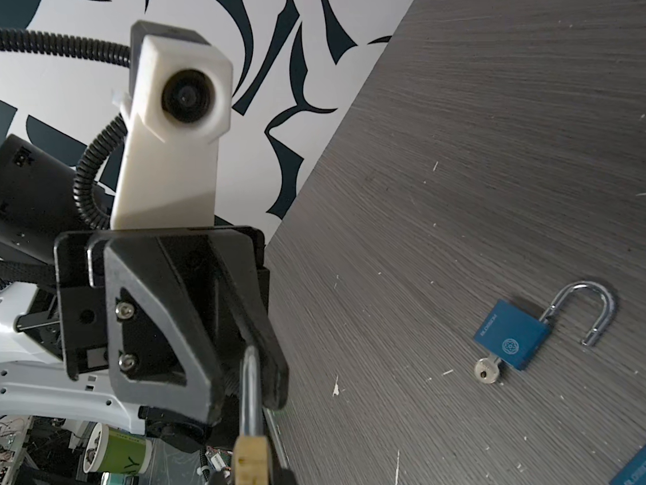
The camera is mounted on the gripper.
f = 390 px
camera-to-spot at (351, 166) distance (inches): 22
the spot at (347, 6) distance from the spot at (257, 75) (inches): 7
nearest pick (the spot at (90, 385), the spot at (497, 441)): spot at (497, 441)
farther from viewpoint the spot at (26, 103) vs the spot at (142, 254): spot at (26, 103)
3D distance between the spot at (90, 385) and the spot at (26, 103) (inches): 16
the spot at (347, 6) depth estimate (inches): 26
